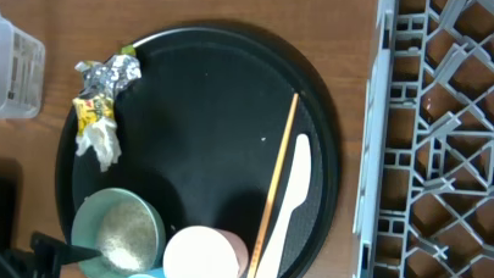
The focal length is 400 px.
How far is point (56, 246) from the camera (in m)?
0.395
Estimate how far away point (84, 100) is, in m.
0.508
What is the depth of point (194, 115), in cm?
48.3
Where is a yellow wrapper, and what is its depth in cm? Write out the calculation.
Pixel: (96, 107)
Opposite edges: (77, 116), (112, 111)
Size in the image = sqrt((112 - 77)**2 + (116 - 111)**2) = 35 px
Actual size ~ 4.8 cm
Distance from the camera = focal length * actual size / size in the image = 400 * 4.8 / 35 = 54.9 cm
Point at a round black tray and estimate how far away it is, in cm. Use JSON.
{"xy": [203, 110], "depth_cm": 47.8}
